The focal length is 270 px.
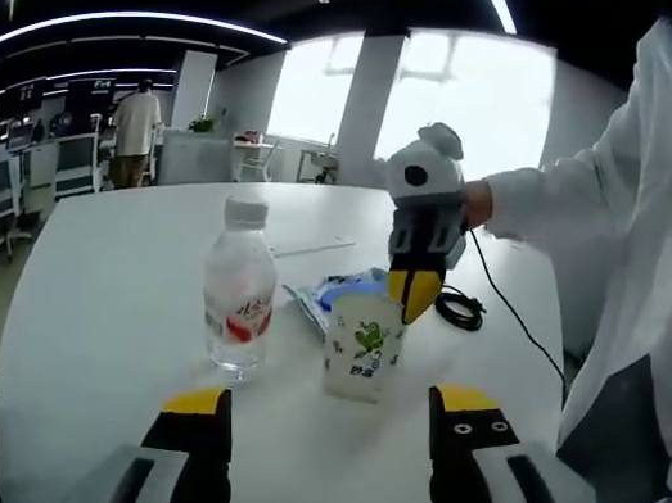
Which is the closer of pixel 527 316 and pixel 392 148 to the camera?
pixel 527 316

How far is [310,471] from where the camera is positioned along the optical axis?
0.165 meters

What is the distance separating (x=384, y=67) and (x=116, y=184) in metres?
3.188

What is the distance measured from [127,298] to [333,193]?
1.006 m

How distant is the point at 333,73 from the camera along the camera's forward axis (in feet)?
10.755

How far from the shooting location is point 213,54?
417.8 cm

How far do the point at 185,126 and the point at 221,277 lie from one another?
5910mm

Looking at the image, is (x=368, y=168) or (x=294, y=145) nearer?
(x=368, y=168)

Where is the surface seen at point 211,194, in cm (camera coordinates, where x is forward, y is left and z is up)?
(79.2, 39.7, 18.9)

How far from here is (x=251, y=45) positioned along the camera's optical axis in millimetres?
4038

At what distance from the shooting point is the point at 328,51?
3.276m

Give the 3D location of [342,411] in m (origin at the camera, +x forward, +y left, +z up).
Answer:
(0.232, -0.007, -0.156)

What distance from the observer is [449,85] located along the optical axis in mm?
2270

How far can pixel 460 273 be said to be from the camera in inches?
26.26

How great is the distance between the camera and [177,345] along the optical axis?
24.9cm

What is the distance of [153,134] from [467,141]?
3026mm

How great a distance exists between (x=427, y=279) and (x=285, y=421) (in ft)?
0.591

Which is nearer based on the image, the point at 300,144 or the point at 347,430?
the point at 347,430

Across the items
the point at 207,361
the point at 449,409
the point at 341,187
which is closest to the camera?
the point at 449,409

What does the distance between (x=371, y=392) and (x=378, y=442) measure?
0.054m

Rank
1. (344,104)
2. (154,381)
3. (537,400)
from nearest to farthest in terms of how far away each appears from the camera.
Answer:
(154,381), (537,400), (344,104)

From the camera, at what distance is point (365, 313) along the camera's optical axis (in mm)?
205

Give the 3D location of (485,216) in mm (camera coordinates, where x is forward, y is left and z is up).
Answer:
(310, -191, 48)
